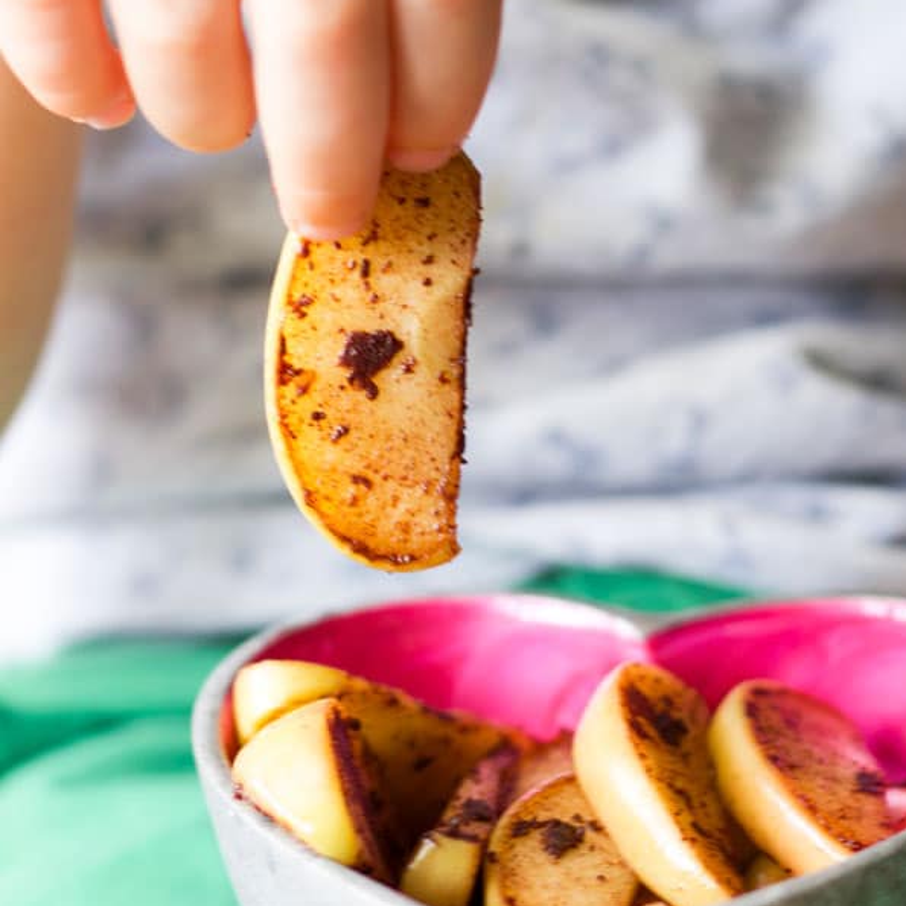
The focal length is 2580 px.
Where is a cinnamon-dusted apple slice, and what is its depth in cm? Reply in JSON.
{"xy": [378, 372], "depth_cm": 34.6}
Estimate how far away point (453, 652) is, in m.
0.45
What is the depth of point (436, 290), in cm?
34.7
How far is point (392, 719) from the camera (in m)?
0.39
